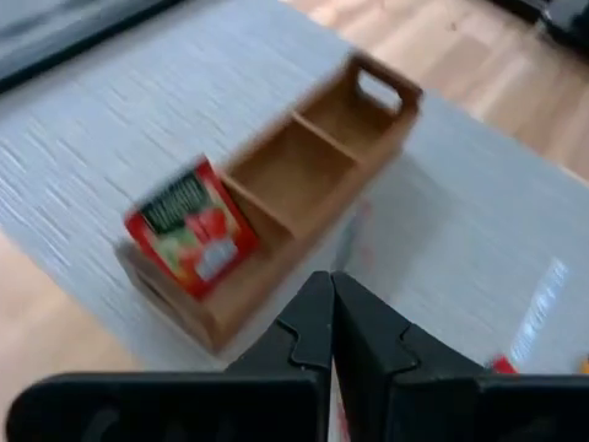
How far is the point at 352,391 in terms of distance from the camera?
79mm

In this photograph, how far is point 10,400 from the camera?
23.2 cm

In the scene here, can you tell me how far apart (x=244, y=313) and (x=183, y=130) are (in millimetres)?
178

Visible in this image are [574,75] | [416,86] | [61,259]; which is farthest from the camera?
[574,75]

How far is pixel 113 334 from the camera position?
25.5 cm

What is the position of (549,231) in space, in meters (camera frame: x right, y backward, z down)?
(0.220, -0.338, 0.009)

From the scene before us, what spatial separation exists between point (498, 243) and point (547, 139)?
152 millimetres

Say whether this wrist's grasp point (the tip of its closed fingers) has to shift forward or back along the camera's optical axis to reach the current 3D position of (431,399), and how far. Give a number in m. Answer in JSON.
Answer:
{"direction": "back", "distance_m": 0.063}

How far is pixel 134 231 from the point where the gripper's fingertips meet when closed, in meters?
0.152

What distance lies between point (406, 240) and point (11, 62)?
368 mm

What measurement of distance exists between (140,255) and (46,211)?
12.7 centimetres

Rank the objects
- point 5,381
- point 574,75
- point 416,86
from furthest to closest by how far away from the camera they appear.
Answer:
1. point 574,75
2. point 416,86
3. point 5,381

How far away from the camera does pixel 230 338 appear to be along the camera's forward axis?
25.1cm

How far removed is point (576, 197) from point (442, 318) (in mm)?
194

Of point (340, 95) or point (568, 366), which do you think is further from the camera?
point (340, 95)

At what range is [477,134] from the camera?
0.387 m

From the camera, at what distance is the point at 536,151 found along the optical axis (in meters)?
0.385

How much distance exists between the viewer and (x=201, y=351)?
10.07 inches

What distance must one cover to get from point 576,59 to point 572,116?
0.107m

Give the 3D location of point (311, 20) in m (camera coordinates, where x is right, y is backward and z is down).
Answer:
(0.019, -0.443, -0.224)

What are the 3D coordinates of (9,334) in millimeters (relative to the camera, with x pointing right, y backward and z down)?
(-178, -248, 71)

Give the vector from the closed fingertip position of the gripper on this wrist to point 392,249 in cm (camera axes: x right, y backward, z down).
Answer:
(6.5, -20.1, 0.3)

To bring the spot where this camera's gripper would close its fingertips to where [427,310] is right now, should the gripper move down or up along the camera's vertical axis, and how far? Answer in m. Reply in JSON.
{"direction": "down", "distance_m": 0.045}

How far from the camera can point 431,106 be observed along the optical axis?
0.399m

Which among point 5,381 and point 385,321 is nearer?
point 385,321

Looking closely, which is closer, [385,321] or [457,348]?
[385,321]

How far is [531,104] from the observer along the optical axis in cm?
41.9
